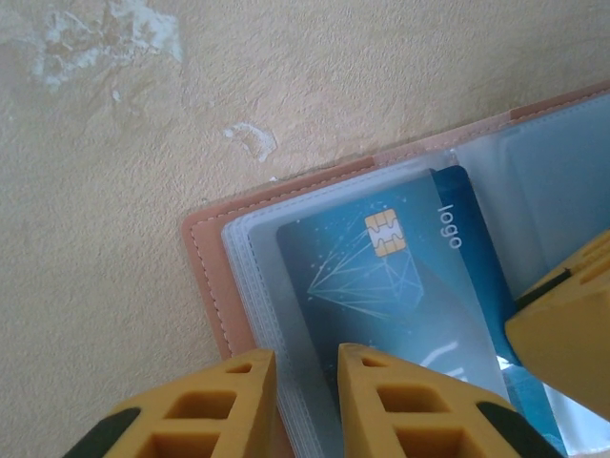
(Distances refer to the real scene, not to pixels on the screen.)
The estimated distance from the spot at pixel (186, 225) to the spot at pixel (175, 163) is 0.7 inches.
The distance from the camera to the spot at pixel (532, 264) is 4.2 inches.
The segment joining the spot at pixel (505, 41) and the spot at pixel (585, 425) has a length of 4.6 inches.
